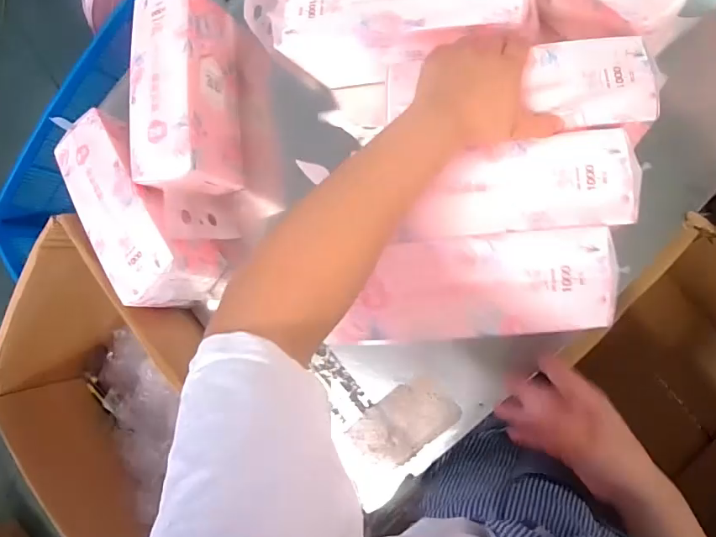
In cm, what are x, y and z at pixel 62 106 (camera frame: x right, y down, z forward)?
(-79.8, -42.3, 116.6)

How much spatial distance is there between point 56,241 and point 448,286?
0.516 meters

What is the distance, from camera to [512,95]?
0.394 metres

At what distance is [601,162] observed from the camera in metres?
0.399

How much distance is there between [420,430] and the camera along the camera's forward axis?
0.557 metres

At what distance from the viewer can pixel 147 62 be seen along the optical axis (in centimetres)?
53.6

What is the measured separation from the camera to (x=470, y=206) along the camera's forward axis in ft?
1.403

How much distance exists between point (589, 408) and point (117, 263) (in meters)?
0.487

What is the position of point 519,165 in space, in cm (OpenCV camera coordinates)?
(13.5, -8.8, 41.7)

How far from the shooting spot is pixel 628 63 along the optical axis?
0.394 metres

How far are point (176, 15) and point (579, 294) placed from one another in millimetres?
528

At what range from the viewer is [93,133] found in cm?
55.1

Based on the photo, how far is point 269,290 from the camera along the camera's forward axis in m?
0.302

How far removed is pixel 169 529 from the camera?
195 millimetres

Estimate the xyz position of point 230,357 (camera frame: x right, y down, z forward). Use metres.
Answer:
(-0.069, 0.047, 0.269)

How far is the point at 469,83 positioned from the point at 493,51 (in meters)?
0.056

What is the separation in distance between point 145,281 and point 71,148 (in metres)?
0.214
